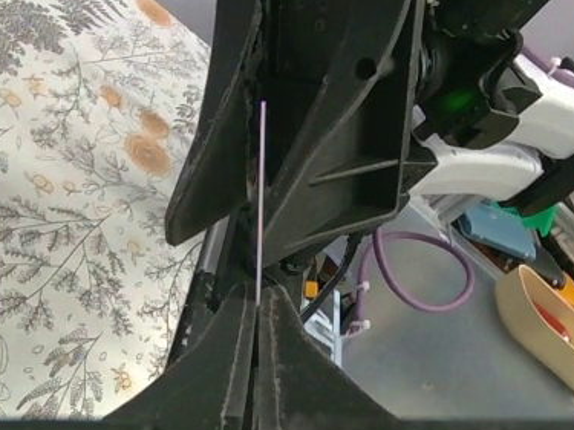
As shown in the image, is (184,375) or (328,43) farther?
(328,43)

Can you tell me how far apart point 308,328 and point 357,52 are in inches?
11.28

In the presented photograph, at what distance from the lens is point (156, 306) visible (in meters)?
0.396

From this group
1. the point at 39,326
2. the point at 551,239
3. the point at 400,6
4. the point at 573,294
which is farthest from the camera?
the point at 551,239

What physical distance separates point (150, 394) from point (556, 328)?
0.806 m

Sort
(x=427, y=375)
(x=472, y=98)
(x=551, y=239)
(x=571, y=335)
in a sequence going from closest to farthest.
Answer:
(x=472, y=98)
(x=427, y=375)
(x=571, y=335)
(x=551, y=239)

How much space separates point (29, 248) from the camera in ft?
1.159

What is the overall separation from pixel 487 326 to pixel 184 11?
47.9 centimetres

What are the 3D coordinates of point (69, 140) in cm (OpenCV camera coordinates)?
(-14.4, -5.0, 43.2)

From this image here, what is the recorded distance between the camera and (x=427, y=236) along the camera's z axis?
74.2 centimetres

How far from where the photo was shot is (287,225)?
0.226 metres

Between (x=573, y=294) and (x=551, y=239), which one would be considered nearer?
(x=573, y=294)

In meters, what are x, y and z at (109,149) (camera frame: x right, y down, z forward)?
(-0.124, -0.046, 0.456)

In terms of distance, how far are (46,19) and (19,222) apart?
210mm

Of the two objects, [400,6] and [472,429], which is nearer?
[472,429]

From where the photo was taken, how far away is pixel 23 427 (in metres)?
0.033

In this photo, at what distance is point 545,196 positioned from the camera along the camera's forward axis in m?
0.594

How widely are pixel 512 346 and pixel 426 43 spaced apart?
0.518m

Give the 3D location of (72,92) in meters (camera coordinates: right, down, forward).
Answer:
(-0.154, -0.088, 0.467)

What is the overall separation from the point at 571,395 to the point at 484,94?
1.802ft

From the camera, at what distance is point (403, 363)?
0.552 meters

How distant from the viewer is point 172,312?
1.317 feet

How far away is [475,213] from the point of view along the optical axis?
0.842 m
